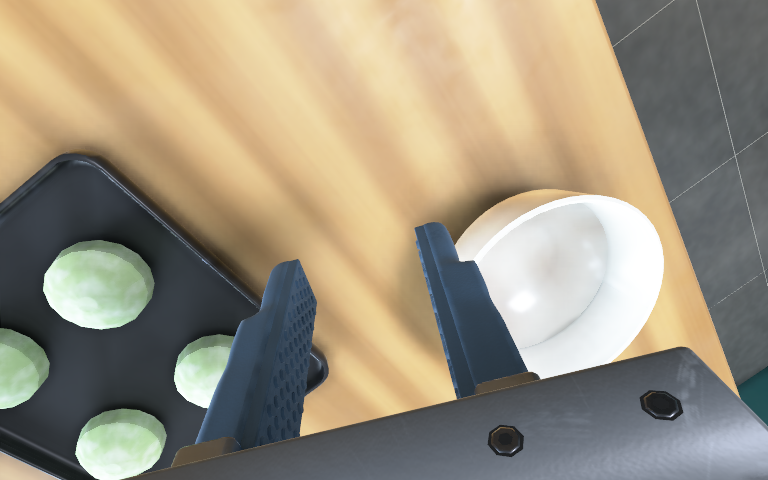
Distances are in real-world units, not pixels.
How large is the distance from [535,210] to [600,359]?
129mm

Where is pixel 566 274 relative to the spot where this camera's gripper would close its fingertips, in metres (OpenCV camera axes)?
(0.136, 0.015, 0.150)

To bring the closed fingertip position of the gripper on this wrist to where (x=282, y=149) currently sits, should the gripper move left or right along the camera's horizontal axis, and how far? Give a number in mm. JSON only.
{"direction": "left", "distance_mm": 49}

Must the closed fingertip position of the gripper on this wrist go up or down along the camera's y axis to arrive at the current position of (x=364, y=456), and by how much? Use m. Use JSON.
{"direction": "down", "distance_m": 0.022}

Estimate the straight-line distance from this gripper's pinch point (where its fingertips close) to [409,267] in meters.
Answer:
0.14

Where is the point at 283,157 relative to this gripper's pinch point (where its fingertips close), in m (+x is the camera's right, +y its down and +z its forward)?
(-0.048, -0.055, 0.085)

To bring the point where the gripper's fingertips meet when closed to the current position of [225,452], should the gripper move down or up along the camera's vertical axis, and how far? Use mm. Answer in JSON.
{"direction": "down", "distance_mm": 31}

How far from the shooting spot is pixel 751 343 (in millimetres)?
1906

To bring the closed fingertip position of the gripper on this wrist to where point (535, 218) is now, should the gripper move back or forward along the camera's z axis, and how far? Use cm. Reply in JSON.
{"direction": "forward", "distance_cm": 13.0}

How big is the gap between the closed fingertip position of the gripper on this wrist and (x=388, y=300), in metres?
0.14

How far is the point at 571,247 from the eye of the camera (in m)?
0.29

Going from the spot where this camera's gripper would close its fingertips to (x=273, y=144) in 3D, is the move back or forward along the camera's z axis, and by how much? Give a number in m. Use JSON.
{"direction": "forward", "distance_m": 0.081}

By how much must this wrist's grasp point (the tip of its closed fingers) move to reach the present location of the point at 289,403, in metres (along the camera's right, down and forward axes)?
(-0.016, 0.031, -0.048)

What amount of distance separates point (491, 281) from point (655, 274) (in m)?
0.10

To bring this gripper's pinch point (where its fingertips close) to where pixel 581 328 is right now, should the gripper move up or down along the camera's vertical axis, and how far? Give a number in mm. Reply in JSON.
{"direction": "down", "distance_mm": 52}

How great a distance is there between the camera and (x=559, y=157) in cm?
27.7

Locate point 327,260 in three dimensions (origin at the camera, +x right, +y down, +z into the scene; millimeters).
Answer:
(-36, 13, 271)

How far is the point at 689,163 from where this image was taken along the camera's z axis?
1423 mm

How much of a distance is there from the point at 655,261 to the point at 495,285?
0.320 feet

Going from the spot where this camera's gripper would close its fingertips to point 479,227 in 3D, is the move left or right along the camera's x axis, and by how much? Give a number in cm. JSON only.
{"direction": "right", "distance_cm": 6.1}
